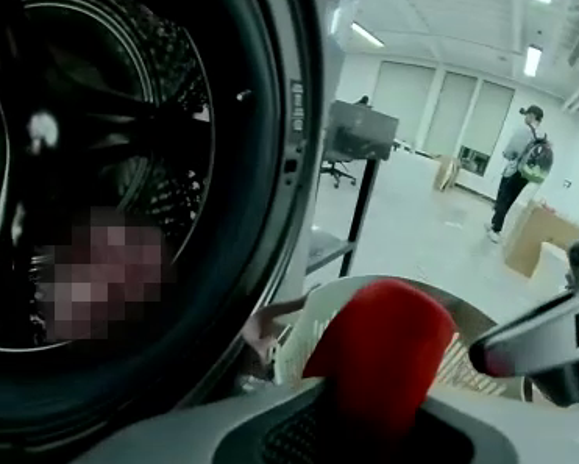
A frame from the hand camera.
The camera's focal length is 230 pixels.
range the surface at (392, 261) to the surface at (426, 211) ... 1.5 m
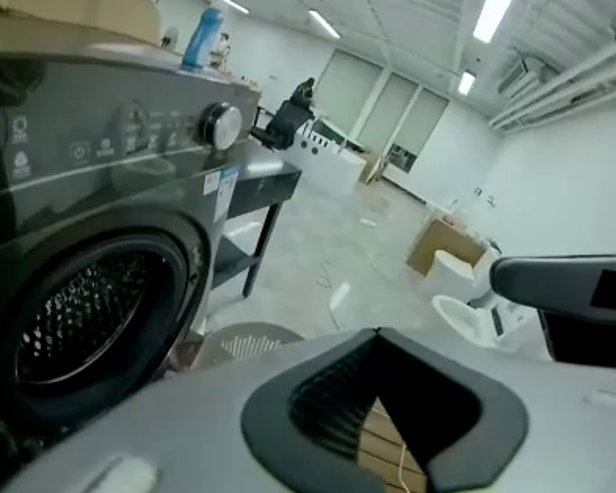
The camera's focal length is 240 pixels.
range the surface at (402, 301) to the surface at (405, 71) ... 4.6 m
